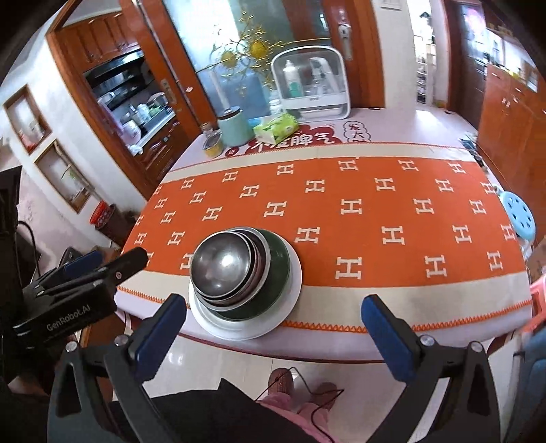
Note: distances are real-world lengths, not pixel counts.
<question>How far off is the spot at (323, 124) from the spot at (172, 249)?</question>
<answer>approximately 66 cm</answer>
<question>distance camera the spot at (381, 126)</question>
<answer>approximately 59 cm</answer>
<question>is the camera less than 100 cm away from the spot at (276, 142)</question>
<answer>yes</answer>
